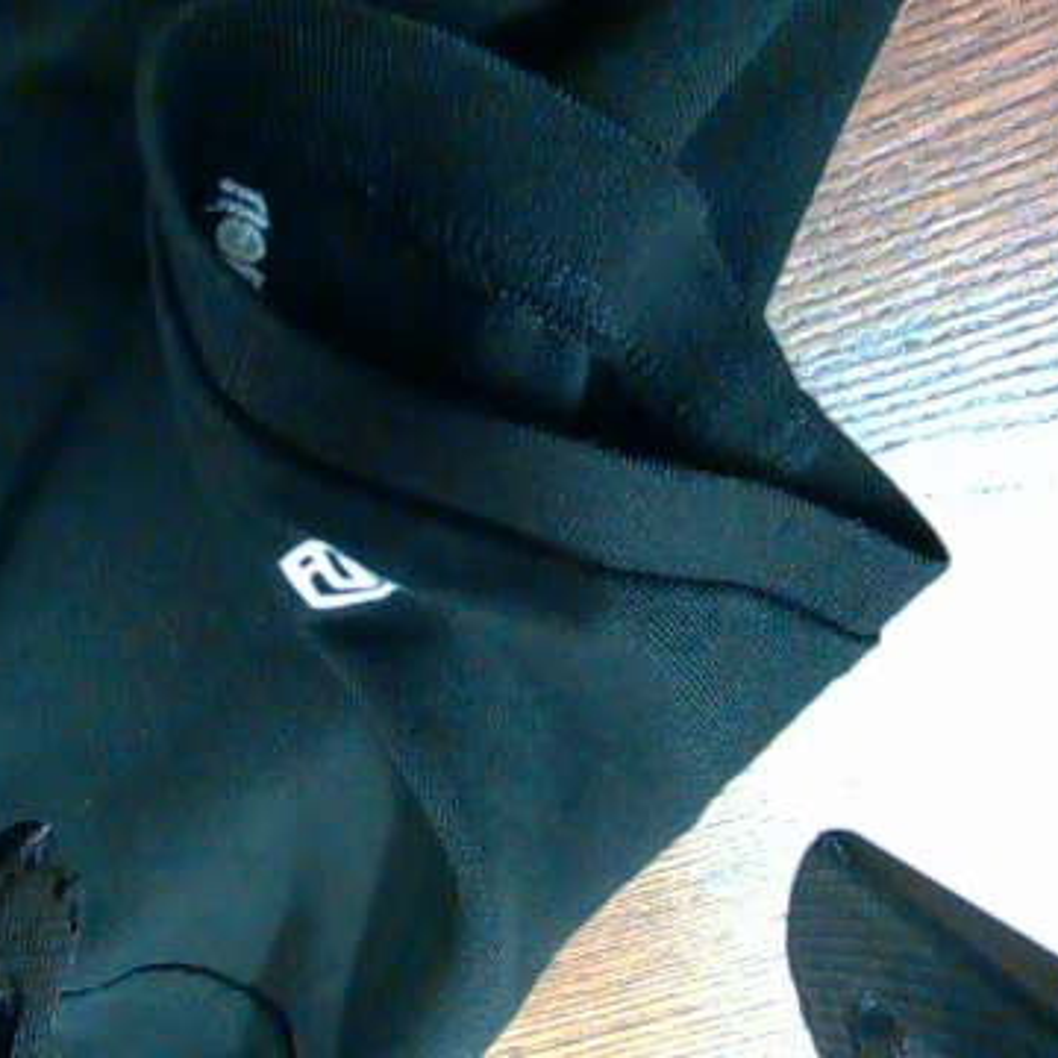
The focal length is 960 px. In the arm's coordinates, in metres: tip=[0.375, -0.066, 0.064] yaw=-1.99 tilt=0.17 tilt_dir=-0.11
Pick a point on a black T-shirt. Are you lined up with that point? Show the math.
Black T-shirt: at (409, 621)
Where the gripper would land: (444, 703)
Gap right in the image ≈ -0.005 m
Gap up in the image ≈ 0.012 m
Image right, in the arm's axes = (cos(yaw), sin(yaw)) = (cos(-1.99), sin(-1.99)) = (-0.407, -0.913)
Image up, in the arm's axes = (-sin(yaw), cos(yaw)) = (0.913, -0.407)
Move = gap right * image right + gap up * image up = -0.005 * (-0.407, -0.913) + 0.012 * (0.913, -0.407) = (0.013, 0.000) m
New position = tip + move = (0.375, -0.066) + (0.013, 0.000) = (0.388, -0.066) m
Distance to move = sqrt(0.013^2 + 0.000^2) = 0.013 m
Lined up (within 0.02 m)? 0.013 < 0.02, so yes
